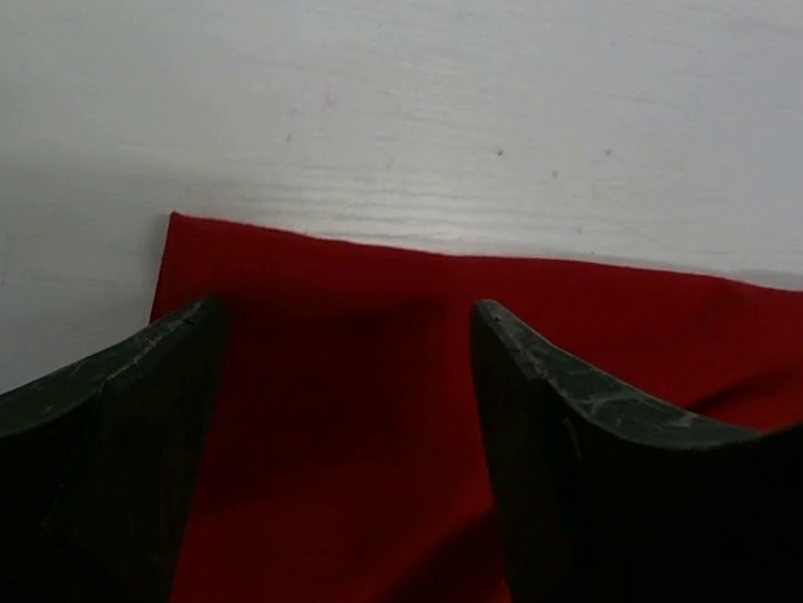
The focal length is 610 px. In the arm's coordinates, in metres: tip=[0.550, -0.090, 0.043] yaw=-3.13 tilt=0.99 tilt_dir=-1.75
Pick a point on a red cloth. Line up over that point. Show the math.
Red cloth: at (330, 407)
Spot straight below the gripper: (331, 310)
Gap right in the image ≈ 0.001 m
Gap up in the image ≈ -0.026 m
Image right, in the arm's axes = (cos(yaw), sin(yaw)) = (cos(-3.13), sin(-3.13)) = (-1.000, -0.012)
Image up, in the arm's axes = (-sin(yaw), cos(yaw)) = (0.012, -1.000)
Move = gap right * image right + gap up * image up = 0.001 * (-1.000, -0.012) + (-0.026) * (0.012, -1.000) = (-0.001, 0.026) m
Target = tip + move = (0.550, -0.090) + (-0.001, 0.026) = (0.549, -0.064) m
Distance to move = sqrt((-0.001)^2 + 0.026^2) = 0.026 m
Lined up before the move (within 0.02 m)? 0.026 >= 0.02, so no
